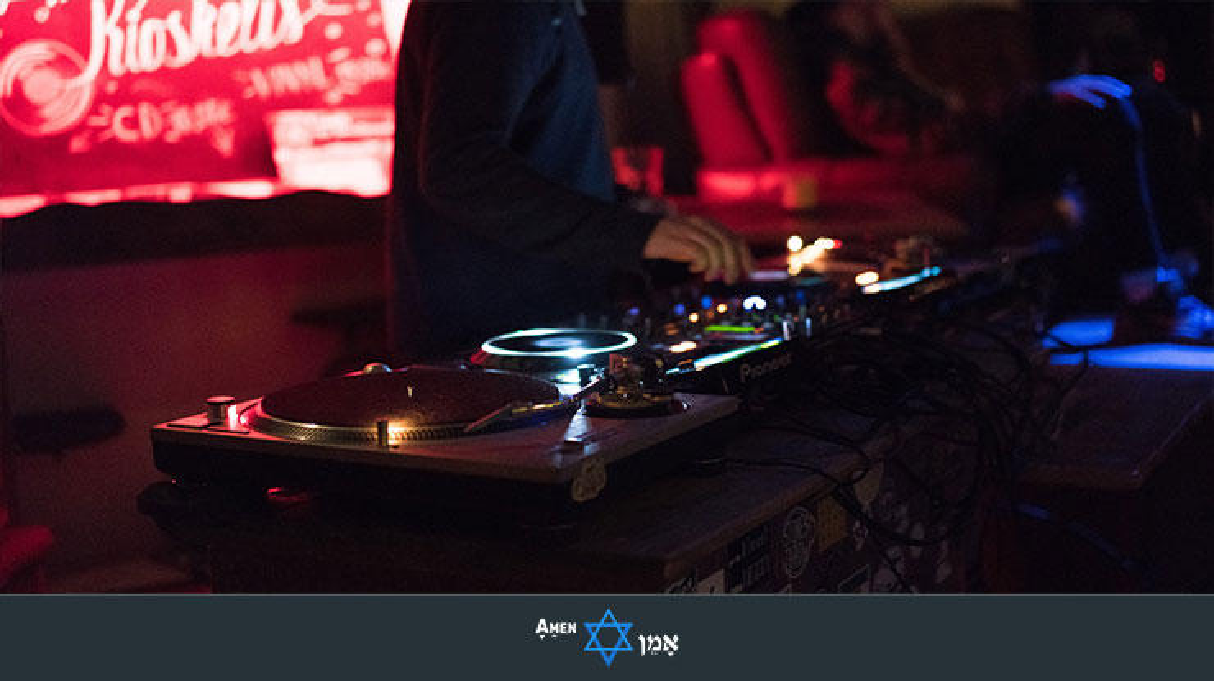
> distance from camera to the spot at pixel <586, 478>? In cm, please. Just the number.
176.7
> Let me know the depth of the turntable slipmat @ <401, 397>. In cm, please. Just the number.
191.0
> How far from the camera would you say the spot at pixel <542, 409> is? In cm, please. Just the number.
187.7
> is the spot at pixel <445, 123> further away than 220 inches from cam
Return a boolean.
false
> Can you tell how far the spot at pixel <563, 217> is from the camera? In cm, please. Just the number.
236.4
